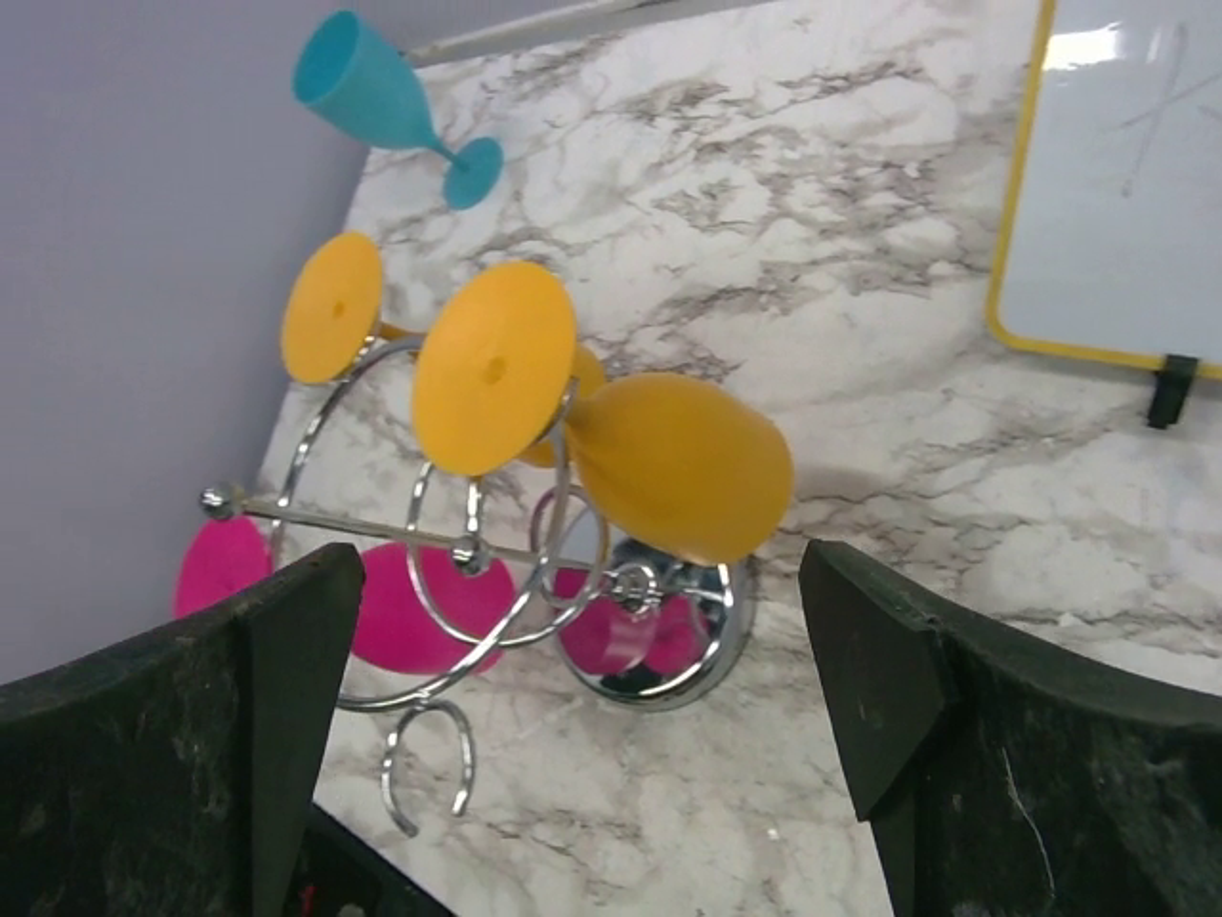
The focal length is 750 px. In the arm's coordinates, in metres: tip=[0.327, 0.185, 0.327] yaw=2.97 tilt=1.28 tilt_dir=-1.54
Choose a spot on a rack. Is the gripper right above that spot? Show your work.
Rack: at (667, 640)
Where the gripper would land: (917, 656)
Error right in the picture ≈ -0.142 m
Error up in the picture ≈ 0.017 m
Picture right, in the arm's axes = (cos(yaw), sin(yaw)) = (cos(2.97), sin(2.97)) = (-0.985, 0.171)
Picture up, in the arm's axes = (-sin(yaw), cos(yaw)) = (-0.171, -0.985)
Move = error right · picture right + error up · picture up = -0.142 · (-0.985, 0.171) + 0.017 · (-0.171, -0.985) = (0.137, -0.041) m
New position = tip + move = (0.327, 0.185) + (0.137, -0.041) = (0.464, 0.144) m
Length of the move = √(0.137² + (-0.041)²) = 0.143 m
Lined up (within 0.02 m)? 0.143 ≥ 0.02, so no
